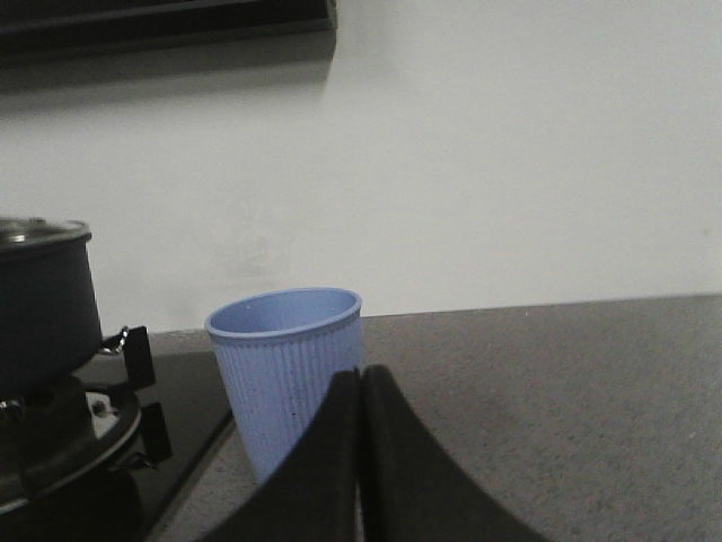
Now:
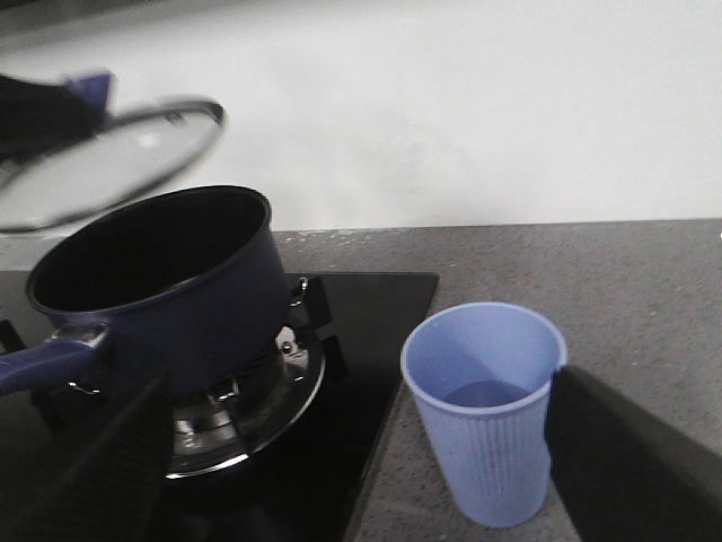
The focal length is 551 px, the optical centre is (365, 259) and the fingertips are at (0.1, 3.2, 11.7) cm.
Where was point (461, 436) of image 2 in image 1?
[261, 375]
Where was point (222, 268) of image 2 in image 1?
[23, 259]
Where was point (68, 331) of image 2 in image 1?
out of view
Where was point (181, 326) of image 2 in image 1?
out of view
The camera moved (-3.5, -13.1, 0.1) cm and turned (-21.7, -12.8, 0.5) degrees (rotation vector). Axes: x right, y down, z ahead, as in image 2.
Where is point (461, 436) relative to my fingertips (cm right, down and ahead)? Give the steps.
In image 1: (261, 375)
Lens distortion: small
Corrected for the turn = (261, 375) rotated by (21.7, 12.8, -0.5) degrees = (387, 163)
Parallax in y = 163 - 436 = -273 px
Pixels from centre = 163 - 259 = -96 px
Depth = (focal length × move down - pixels from centre × move ahead) / parallax = (551 × (-13.1) - (-96) × 0.1) / (-273) = (-7218.1 - (-9.6)) / (-273) = -7208.5 / (-273) = 26.4 cm
Right of the camera = (x - centre x) × depth / focal length = (461 - 365) × 26.4 / 551 = 4.6 cm
Down from the camera = (y - centre y) × depth / focal length = (436 - 259) × 26.4 / 551 = 8.5 cm
Offset = (right, down, depth) - fingertips = (4.6, 8.5, 26.4) - (0.1, 3.2, 11.7) = (4.5, 5.3, 14.7) cm
Between the fingers? no
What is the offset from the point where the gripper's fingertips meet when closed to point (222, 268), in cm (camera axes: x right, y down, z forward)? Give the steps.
In image 1: (23, 259)
Lens distortion: small
Corrected for the turn = (23, 259) rotated by (21.7, 12.8, -0.5) degrees = (158, 53)
Parallax in y = 53 - 268 = -215 px
Pixels from centre = 53 - 259 = -206 px
Depth = (focal length × move down - pixels from centre × move ahead) / parallax = (551 × (-13.1) - (-206) × 0.1) / (-215) = (-7218.1 - (-20.6)) / (-215) = -7197.5 / (-215) = 33.5 cm
Right of the camera = (x - centre x) × depth / focal length = (222 - 365) × 33.5 / 551 = -8.7 cm
Down from the camera = (y - centre y) × depth / focal length = (268 - 259) × 33.5 / 551 = 0.5 cm
Offset = (right, down, depth) - fingertips = (-8.7, 0.5, 33.5) - (0.1, 3.2, 11.7) = (-8.8, -2.7, 21.8) cm
Between the fingers? no
